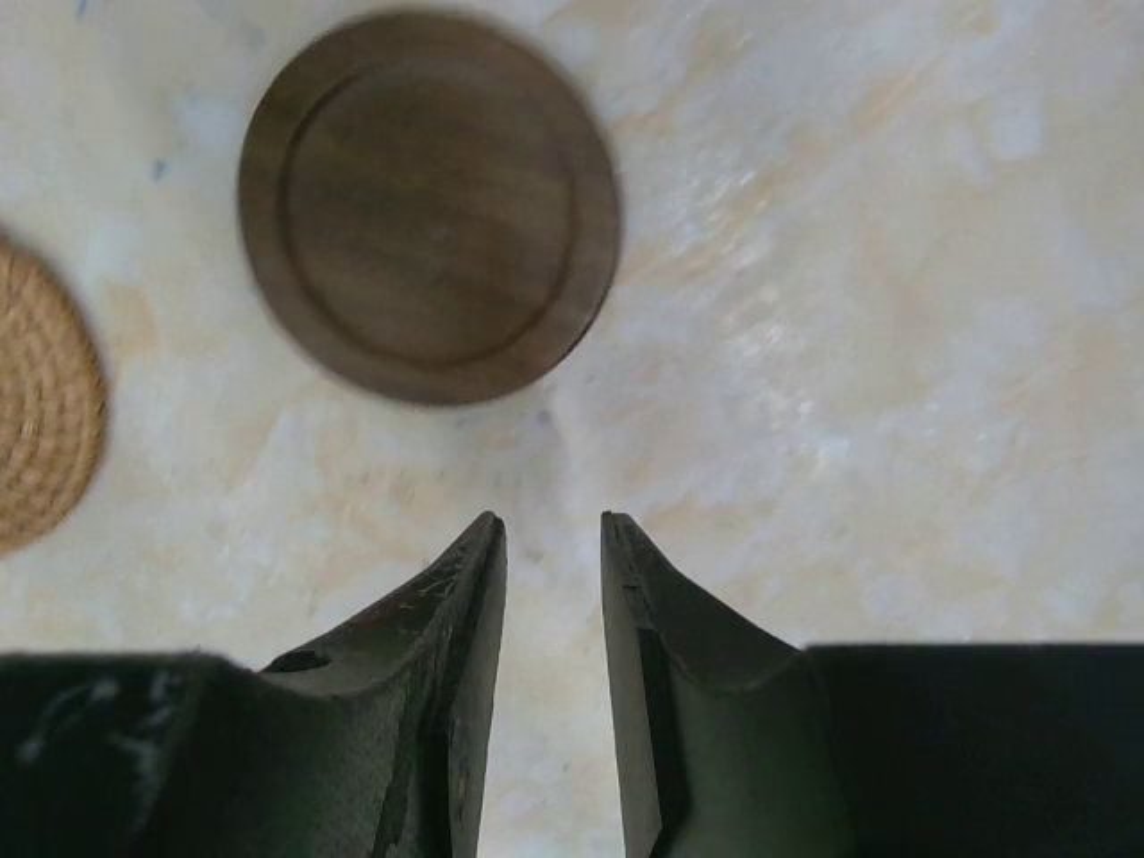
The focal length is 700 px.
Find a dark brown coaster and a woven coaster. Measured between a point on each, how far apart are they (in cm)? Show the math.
Dark brown coaster: at (431, 197), depth ≈ 16.2 cm
Woven coaster: at (49, 367), depth ≈ 17.2 cm
Difference across the image ≈ 10.5 cm
Depth difference = 17.2 − 16.2 = 1.0 cm
Straight-line distance = √(difference across the image² + depth difference²) = √(10.5² + 1.0²) = 10.5 cm
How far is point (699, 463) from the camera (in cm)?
18.9
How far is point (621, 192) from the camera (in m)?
0.168
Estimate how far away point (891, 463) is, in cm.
19.0
